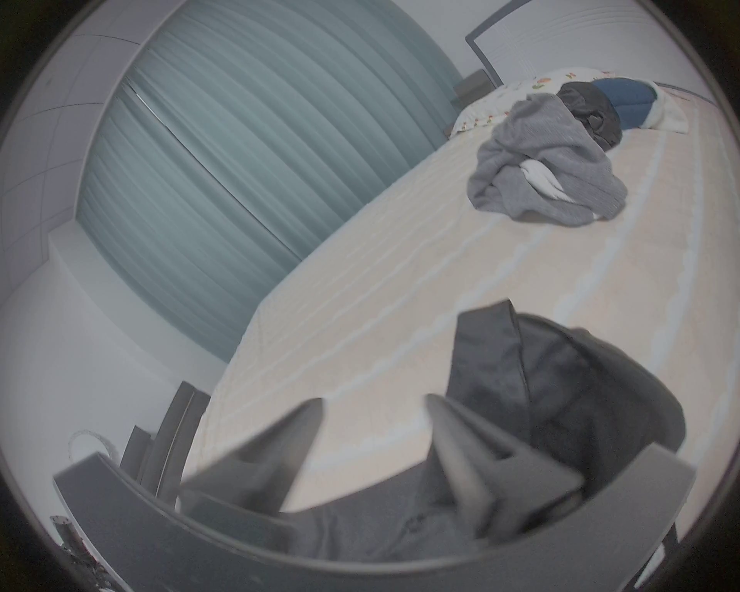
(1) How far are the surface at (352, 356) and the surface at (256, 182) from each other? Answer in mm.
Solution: Close to 1377mm.
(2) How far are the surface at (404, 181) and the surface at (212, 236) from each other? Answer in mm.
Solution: Close to 1402mm.
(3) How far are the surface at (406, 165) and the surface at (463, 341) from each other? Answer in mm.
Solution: Close to 1336mm.
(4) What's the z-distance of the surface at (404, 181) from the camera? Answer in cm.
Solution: About 77.9cm from the camera.
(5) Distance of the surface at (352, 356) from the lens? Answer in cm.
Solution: 25.4cm from the camera.
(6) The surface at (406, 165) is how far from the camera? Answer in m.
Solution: I'd say 1.142m.
